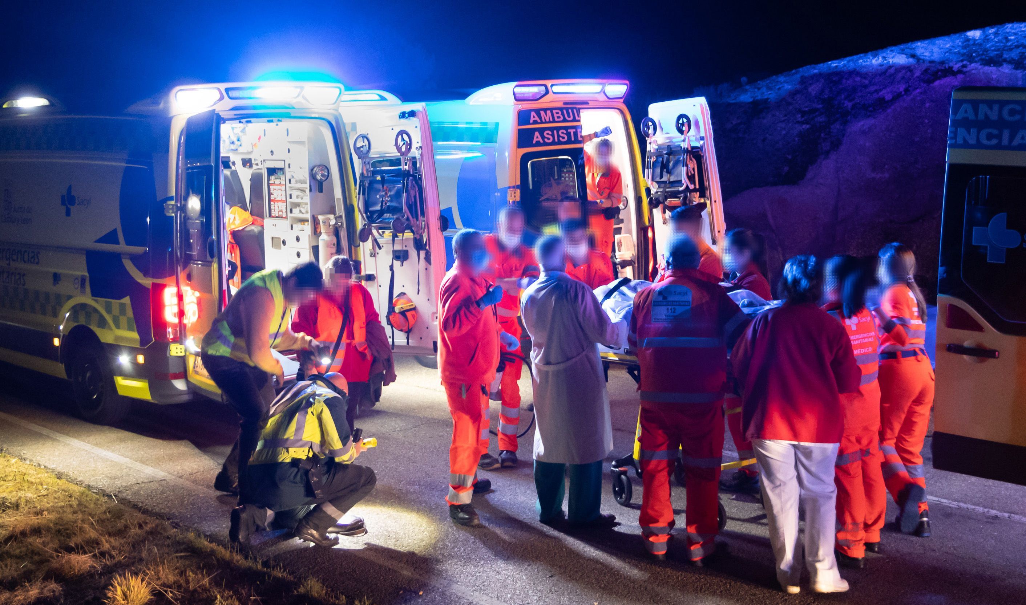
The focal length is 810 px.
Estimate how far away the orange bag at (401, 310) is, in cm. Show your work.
Edge pixels: (403, 292), (403, 332)
Actual size ≈ 37.1 cm
Apparent size = 332 - 292 = 40 px
Depth = focal length * actual size / apparent size = 810 * 37.1 / 40 = 751.3 cm
